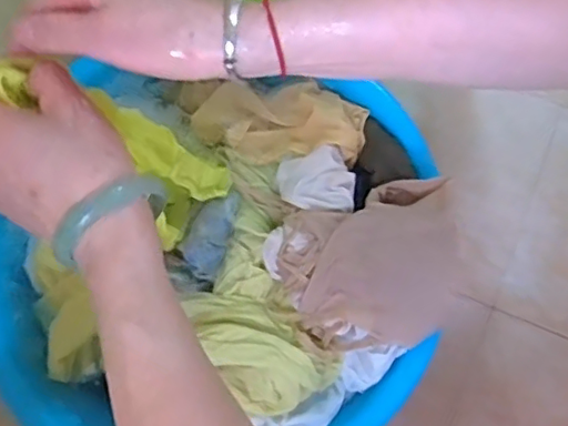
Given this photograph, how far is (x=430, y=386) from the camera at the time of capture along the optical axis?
2.624ft

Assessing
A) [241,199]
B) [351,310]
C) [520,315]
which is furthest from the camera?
[520,315]

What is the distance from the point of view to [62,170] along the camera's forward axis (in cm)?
32.1

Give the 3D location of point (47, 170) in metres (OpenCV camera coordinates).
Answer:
(-0.118, -0.021, 0.323)

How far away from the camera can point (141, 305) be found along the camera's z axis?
0.988ft

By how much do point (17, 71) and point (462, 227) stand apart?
630mm

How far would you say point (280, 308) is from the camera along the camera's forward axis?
0.66 metres

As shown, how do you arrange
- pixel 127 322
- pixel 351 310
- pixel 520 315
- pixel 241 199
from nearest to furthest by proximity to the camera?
pixel 127 322
pixel 351 310
pixel 241 199
pixel 520 315

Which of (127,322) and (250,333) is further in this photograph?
(250,333)

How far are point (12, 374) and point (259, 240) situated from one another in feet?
0.92

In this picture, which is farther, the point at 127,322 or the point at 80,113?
the point at 80,113

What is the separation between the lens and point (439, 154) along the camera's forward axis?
2.770ft

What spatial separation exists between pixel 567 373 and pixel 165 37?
69.6 centimetres

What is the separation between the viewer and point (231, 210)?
2.261ft

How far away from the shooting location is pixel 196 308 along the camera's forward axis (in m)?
0.68

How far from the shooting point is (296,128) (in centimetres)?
70.4

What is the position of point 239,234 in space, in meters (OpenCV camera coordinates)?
(-0.048, 0.023, 0.686)

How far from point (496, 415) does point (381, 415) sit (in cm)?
25.3

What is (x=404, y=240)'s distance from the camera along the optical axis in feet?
2.06

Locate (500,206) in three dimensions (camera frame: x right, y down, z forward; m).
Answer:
(0.289, -0.008, 0.844)

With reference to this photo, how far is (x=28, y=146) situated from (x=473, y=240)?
2.140ft

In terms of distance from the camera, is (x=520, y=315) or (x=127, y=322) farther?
(x=520, y=315)

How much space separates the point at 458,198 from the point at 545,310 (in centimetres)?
18.3
